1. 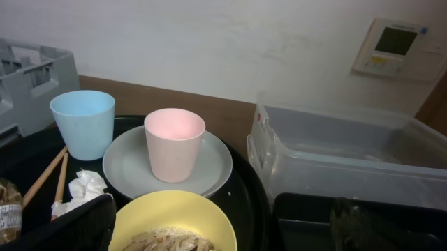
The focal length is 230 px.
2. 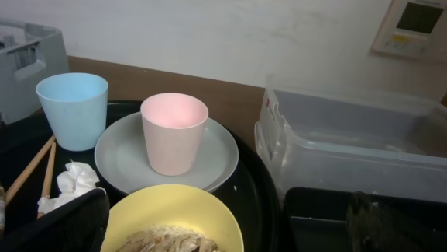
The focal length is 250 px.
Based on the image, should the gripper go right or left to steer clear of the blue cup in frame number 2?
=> Right.
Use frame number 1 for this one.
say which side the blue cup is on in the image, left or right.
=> Left.
